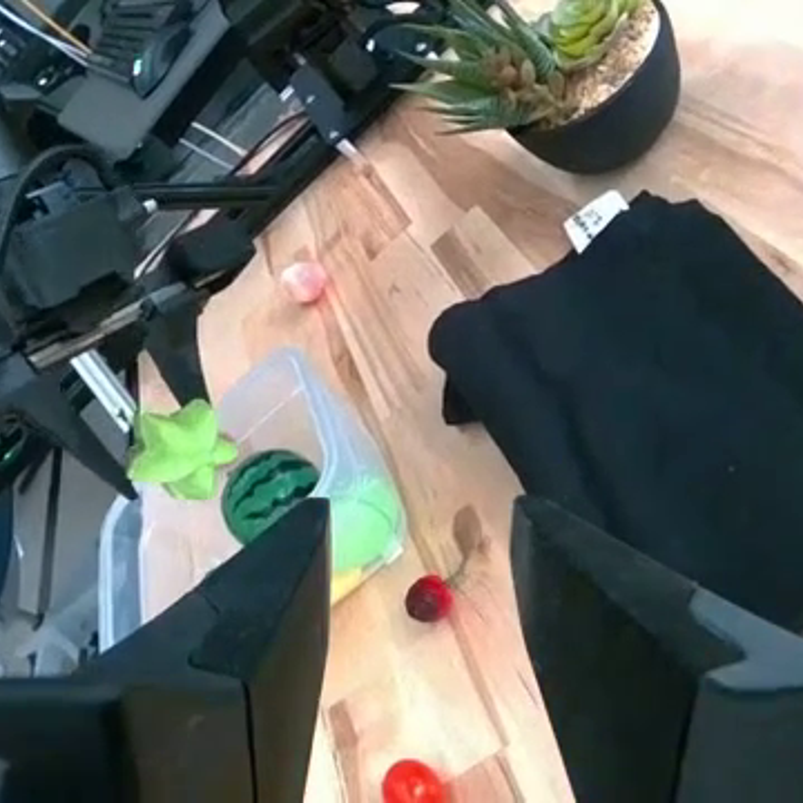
Q: Is the tool tip closer to the black cloth near (683, 411) or the striped watermelon near (271, 482)?
A: The black cloth
